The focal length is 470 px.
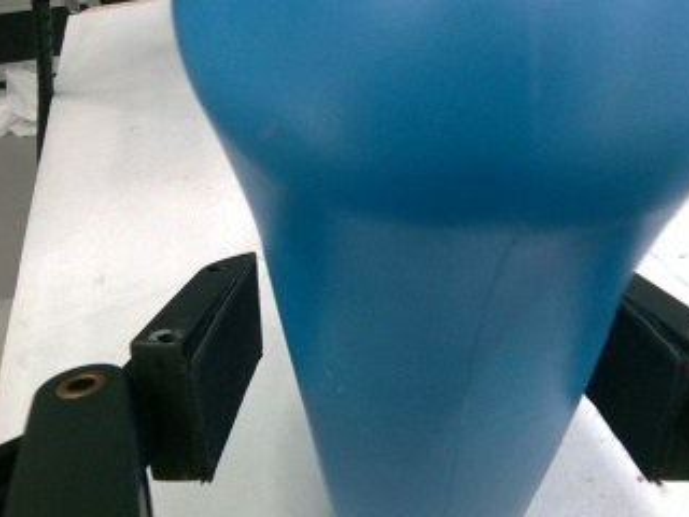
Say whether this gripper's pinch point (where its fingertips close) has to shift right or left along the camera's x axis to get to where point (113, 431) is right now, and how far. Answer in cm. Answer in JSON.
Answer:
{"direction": "left", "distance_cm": 4.1}

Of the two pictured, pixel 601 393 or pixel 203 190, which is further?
pixel 203 190

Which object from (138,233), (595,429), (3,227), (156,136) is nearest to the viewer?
(595,429)

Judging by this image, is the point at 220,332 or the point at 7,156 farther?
the point at 7,156

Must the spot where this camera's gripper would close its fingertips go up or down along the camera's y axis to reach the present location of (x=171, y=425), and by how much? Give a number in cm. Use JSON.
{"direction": "down", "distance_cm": 1.8}

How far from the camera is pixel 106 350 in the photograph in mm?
209

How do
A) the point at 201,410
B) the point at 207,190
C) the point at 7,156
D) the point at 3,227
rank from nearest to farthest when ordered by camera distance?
the point at 201,410 → the point at 207,190 → the point at 3,227 → the point at 7,156

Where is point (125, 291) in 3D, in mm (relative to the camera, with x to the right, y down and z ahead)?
(-106, 16, 232)

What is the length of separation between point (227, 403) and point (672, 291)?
0.703ft

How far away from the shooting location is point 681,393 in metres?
0.067

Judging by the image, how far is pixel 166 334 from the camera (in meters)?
0.071

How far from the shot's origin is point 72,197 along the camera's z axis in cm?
28.8

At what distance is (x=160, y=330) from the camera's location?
0.234 feet

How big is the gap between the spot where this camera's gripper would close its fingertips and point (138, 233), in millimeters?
195

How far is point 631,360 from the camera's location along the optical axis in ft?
0.253

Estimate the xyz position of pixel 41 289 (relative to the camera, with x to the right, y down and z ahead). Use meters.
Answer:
(-0.149, 0.015, 0.237)

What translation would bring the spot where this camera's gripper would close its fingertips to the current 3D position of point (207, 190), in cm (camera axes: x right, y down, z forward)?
(-9.5, -4.7, 17.0)

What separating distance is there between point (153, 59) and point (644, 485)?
1.500 feet

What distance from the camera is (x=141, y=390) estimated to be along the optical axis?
6.9cm

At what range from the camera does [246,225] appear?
0.259m

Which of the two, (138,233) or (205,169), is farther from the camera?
(205,169)

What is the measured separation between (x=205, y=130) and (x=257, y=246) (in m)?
0.128

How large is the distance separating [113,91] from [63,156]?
0.298ft

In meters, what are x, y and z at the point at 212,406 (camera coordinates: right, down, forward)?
(-0.021, 0.023, 0.074)

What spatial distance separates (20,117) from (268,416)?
188.1 cm

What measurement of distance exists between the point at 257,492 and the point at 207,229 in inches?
5.64

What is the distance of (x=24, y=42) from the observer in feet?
5.313
